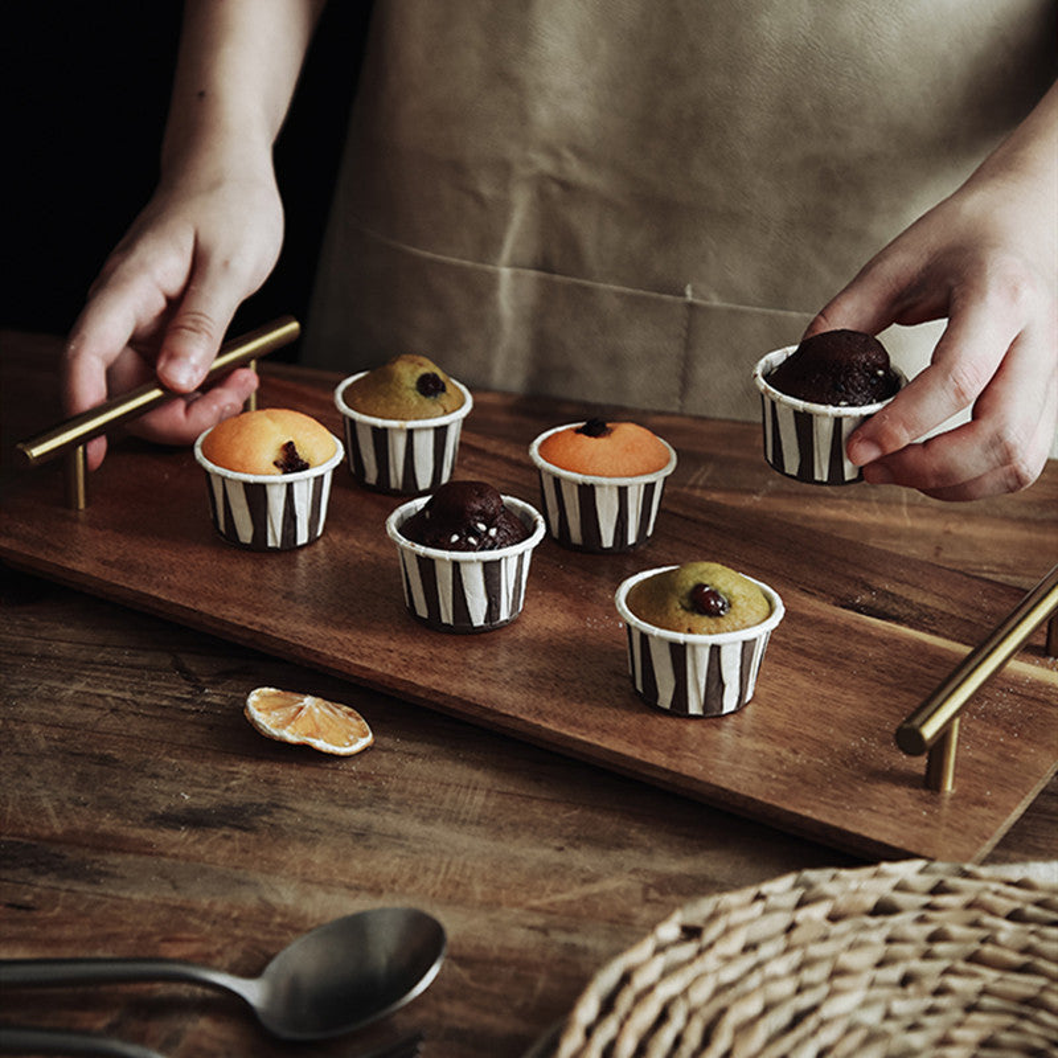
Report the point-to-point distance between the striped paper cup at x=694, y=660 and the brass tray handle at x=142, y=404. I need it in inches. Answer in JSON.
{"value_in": 10.0}
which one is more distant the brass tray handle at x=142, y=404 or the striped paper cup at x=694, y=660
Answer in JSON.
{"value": "brass tray handle"}
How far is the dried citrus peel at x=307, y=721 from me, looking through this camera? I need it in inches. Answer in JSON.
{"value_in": 26.9}
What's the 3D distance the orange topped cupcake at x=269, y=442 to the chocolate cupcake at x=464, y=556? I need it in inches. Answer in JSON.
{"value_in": 4.2}
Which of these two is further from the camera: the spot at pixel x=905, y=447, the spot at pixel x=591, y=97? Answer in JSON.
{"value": "spot at pixel x=591, y=97"}
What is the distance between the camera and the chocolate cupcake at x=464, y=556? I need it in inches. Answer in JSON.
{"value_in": 29.1}
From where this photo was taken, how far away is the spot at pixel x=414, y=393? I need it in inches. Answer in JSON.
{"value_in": 33.3}
